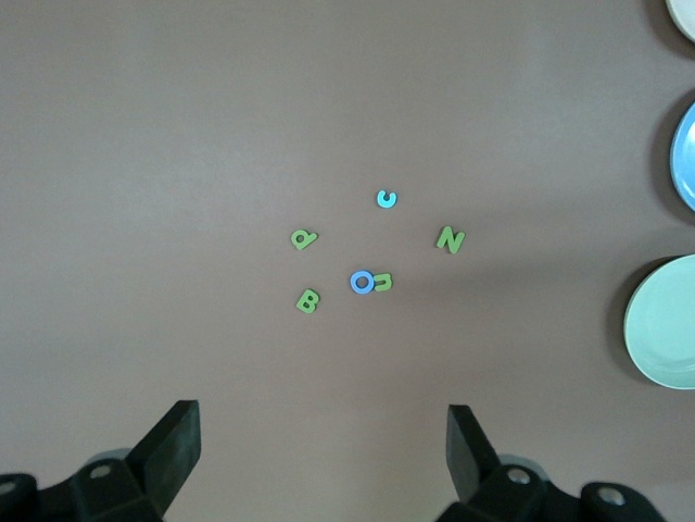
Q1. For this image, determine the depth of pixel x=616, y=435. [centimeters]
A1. It's roughly 64.4 centimeters from the lens.

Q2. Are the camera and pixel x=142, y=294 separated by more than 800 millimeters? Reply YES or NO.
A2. NO

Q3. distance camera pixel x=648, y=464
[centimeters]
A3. I'd estimate 65.3 centimeters.

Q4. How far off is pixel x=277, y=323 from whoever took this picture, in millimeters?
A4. 607 millimeters.

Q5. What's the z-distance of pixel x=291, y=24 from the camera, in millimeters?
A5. Approximately 541 millimeters.

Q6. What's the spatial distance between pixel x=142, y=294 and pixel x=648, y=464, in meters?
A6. The distance is about 0.811 meters.

